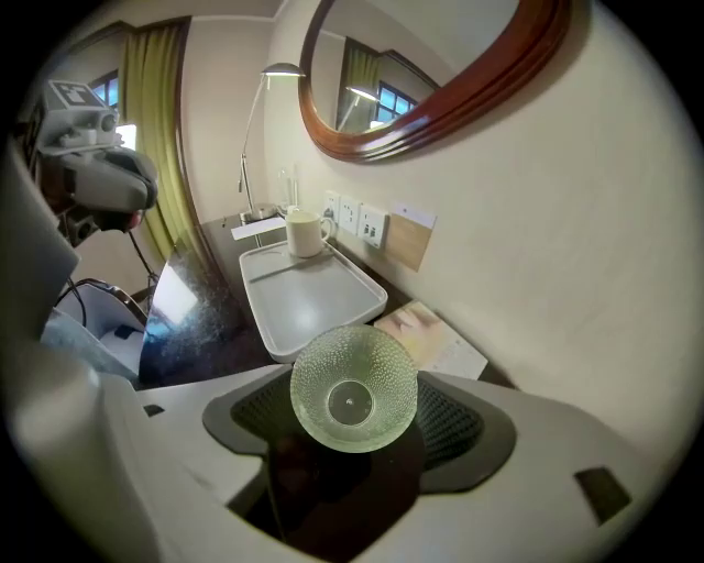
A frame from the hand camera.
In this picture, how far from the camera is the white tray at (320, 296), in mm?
317
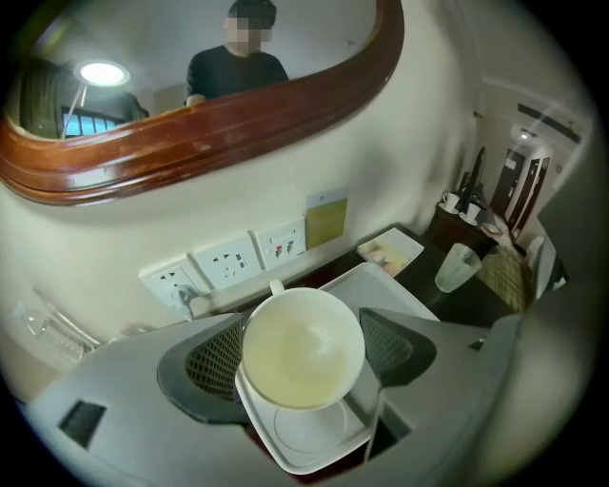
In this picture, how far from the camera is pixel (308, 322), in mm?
98
